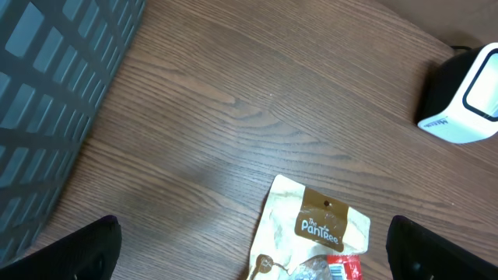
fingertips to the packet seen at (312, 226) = 25 cm
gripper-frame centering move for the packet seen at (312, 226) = 8 cm right, then 17 cm down
